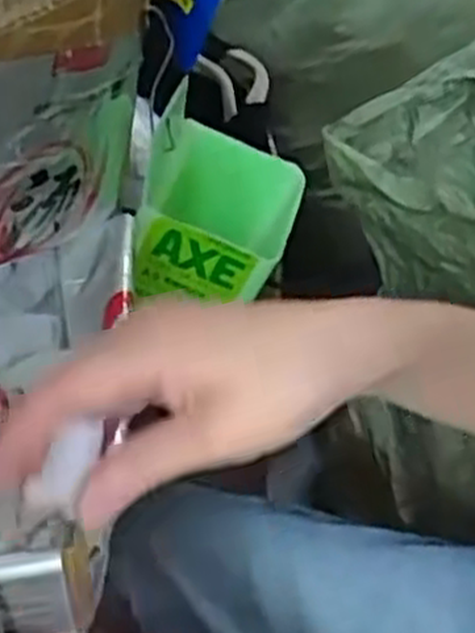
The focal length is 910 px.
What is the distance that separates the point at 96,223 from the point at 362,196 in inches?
8.57

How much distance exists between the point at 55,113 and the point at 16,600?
0.641 feet

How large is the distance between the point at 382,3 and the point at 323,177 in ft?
0.762

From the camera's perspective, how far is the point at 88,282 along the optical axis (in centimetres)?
46.8

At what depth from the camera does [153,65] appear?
487mm

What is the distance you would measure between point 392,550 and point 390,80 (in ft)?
2.448

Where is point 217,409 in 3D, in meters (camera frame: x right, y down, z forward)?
(-0.007, 0.032, 0.322)

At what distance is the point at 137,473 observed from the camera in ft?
1.079

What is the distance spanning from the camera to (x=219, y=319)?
0.335 meters

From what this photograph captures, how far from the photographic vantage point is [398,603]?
1.692 ft

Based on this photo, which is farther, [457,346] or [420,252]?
[420,252]

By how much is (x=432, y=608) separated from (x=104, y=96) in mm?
323

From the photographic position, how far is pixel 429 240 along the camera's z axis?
0.611 m

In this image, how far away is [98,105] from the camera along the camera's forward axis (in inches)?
16.29

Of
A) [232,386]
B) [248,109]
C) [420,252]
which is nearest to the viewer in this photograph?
[232,386]

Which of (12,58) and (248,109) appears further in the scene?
(248,109)

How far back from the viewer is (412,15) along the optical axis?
3.856 feet

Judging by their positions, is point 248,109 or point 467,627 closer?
point 467,627

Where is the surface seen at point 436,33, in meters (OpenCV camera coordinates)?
(0.259, -0.367, 1.159)

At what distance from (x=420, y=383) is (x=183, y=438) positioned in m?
0.102

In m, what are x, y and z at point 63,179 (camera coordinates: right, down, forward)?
(-0.082, -0.064, 0.424)

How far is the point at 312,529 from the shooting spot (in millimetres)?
573

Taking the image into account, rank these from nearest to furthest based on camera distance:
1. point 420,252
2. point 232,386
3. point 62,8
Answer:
1. point 232,386
2. point 62,8
3. point 420,252
